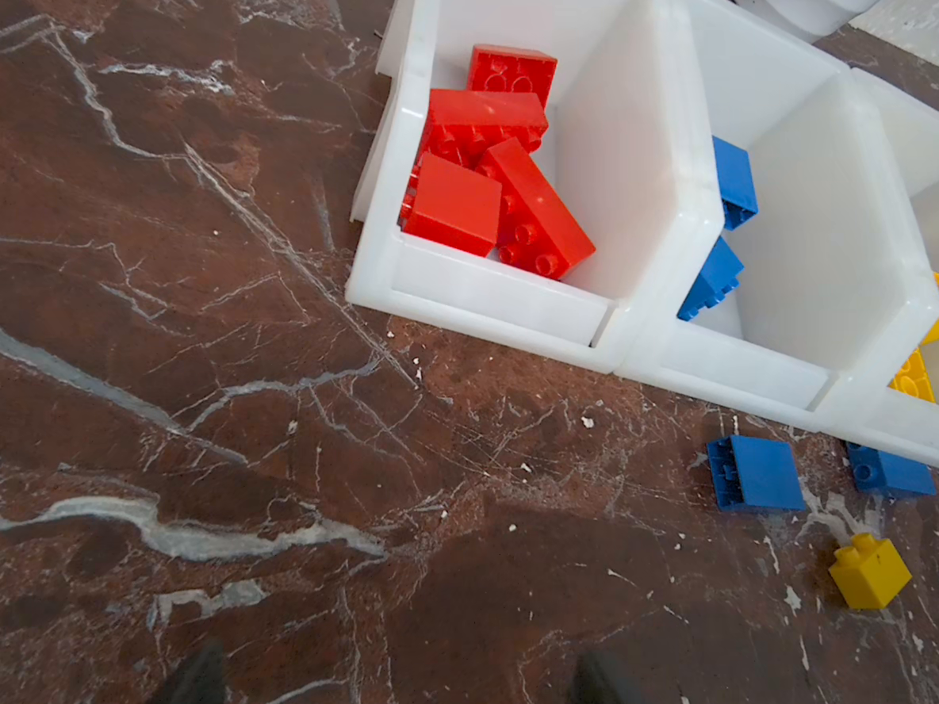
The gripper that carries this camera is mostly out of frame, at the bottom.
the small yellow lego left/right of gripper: Right
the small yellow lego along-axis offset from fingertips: 0.126 m
